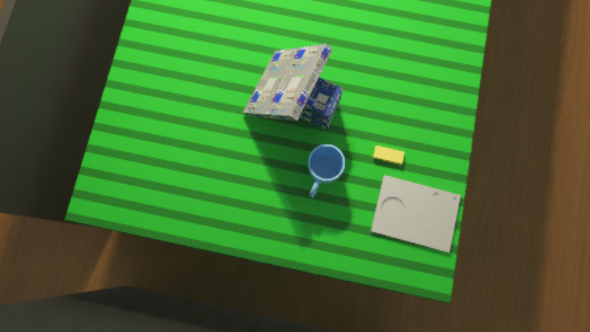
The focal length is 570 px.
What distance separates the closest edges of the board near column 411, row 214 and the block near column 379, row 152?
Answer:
1.2 inches
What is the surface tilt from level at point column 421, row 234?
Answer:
0 deg
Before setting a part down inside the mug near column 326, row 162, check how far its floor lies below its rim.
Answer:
3.1 inches
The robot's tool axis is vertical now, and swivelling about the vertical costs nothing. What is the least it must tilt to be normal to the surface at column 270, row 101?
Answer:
56 deg
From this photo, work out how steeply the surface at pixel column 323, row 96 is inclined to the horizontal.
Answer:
0 deg
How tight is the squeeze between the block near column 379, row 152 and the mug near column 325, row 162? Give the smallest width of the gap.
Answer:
2.8 inches
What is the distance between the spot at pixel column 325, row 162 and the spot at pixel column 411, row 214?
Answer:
8.0 inches
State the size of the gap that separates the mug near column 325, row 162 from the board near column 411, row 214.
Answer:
3.5 inches
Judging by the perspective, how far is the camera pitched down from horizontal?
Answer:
81 deg
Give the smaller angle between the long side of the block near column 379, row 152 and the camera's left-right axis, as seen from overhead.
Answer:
14 deg
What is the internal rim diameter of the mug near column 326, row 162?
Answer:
2.6 inches
